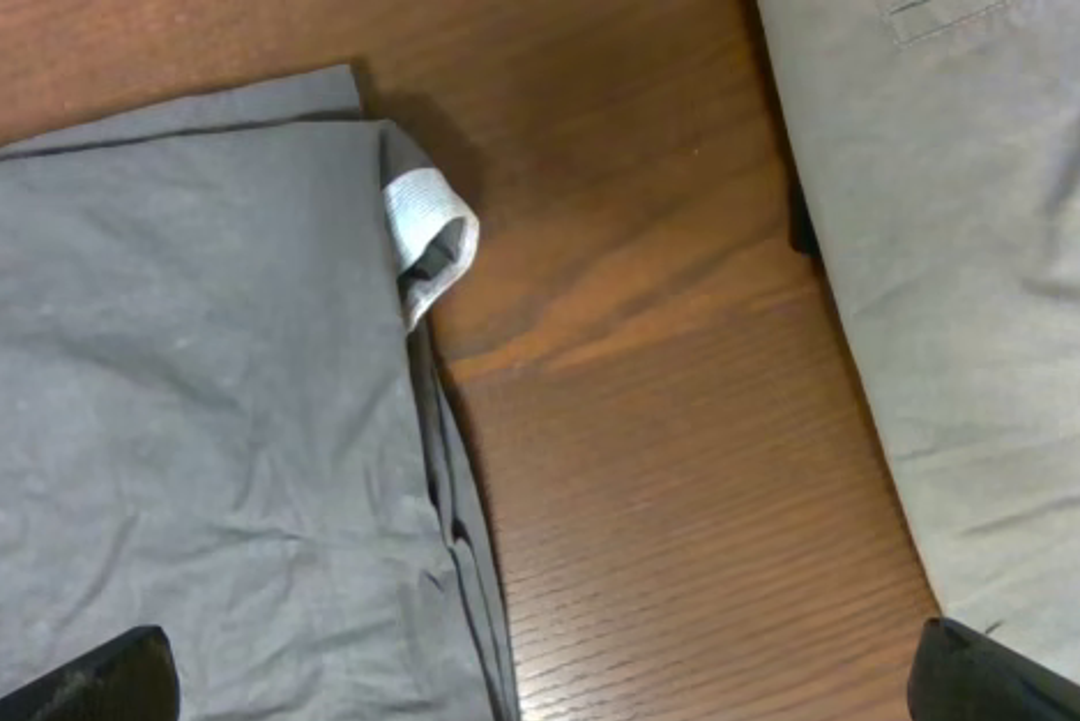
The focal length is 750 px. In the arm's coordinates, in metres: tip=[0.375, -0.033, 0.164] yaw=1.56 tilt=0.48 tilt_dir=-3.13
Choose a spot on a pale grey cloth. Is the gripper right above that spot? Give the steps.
Pale grey cloth: at (1037, 148)
Going straight down, the gripper lands at: (543, 532)
Offset right in the image ≈ 0.151 m
Offset up in the image ≈ 0.123 m
Image right, in the arm's axes = (cos(yaw), sin(yaw)) = (cos(1.56), sin(1.56)) = (0.011, 1.000)
Image up, in the arm's axes = (-sin(yaw), cos(yaw)) = (-1.000, 0.011)
Move = offset right · image right + offset up · image up = 0.151 · (0.011, 1.000) + 0.123 · (-1.000, 0.011) = (-0.121, 0.152) m
Target = tip + move = (0.375, -0.033) + (-0.121, 0.152) = (0.254, 0.119) m
Length of the move = √((-0.121)² + 0.152²) = 0.194 m
Lined up (within 0.02 m)? 0.194 ≥ 0.02, so no
